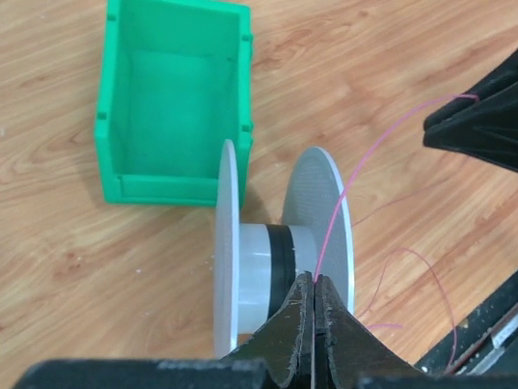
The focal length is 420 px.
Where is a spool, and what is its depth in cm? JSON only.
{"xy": [266, 253], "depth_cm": 28.0}
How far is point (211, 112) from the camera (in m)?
0.433
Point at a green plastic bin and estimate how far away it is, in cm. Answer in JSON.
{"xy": [178, 47], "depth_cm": 42.2}
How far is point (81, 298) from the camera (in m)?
0.365
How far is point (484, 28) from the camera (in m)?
0.575
